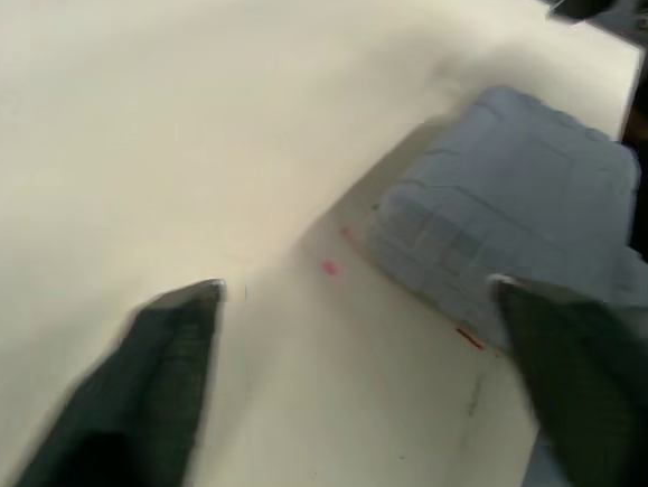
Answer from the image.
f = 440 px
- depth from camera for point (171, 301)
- 8.1 cm
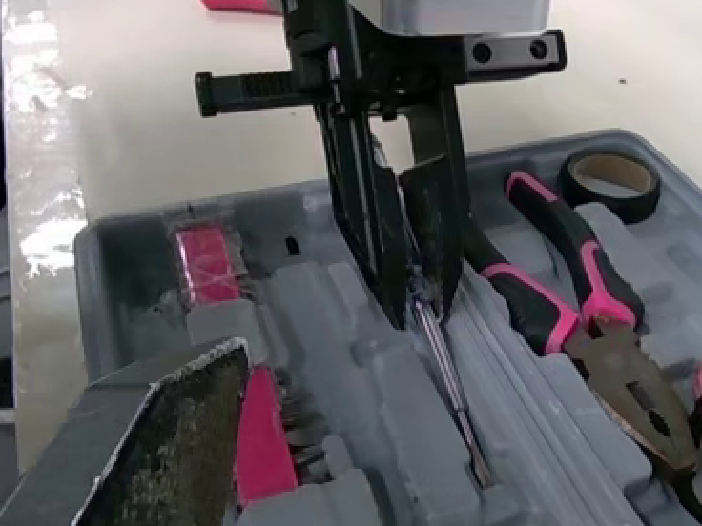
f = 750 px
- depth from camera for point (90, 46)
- 46.2 cm
